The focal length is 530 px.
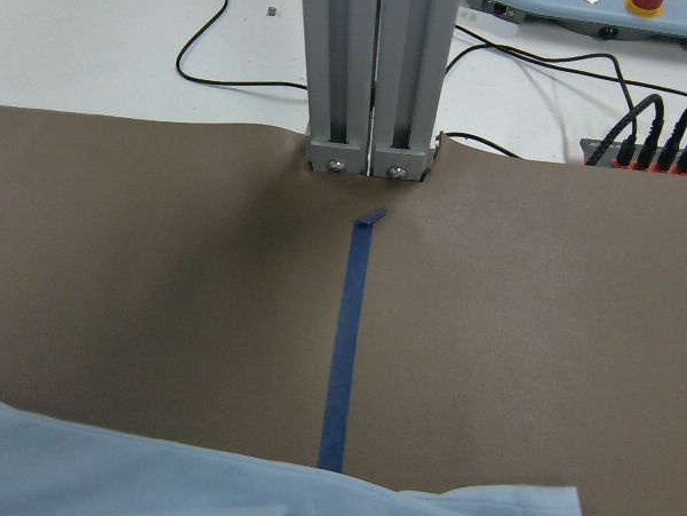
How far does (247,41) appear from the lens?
0.531m

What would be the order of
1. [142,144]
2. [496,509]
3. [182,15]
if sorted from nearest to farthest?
[496,509]
[142,144]
[182,15]

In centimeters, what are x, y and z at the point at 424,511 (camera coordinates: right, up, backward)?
(3.0, -9.4, -19.7)

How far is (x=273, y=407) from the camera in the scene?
230 millimetres

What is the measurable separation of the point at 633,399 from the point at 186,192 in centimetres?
24.4

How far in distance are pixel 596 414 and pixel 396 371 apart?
0.290 feet

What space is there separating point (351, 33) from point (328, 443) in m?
0.172

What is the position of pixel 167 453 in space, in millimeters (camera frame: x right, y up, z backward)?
(-71, -79, -215)

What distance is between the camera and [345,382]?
236 mm

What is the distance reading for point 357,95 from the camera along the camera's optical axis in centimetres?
24.5

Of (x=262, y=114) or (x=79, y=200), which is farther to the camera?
(x=262, y=114)

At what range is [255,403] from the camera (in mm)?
232

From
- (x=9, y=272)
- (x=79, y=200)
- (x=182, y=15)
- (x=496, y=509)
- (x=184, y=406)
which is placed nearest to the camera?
(x=496, y=509)

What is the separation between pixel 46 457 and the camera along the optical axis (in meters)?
0.216

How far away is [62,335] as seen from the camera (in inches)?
9.74

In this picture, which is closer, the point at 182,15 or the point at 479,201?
the point at 479,201

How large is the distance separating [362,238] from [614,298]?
0.421ft

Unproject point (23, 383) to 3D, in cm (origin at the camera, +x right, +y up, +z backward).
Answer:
(-14.2, -5.6, -23.6)

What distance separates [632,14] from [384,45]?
1.332 ft

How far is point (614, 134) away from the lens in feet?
1.072

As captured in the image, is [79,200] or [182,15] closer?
[79,200]

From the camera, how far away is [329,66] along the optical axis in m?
0.236

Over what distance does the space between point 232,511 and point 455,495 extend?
8.6 centimetres
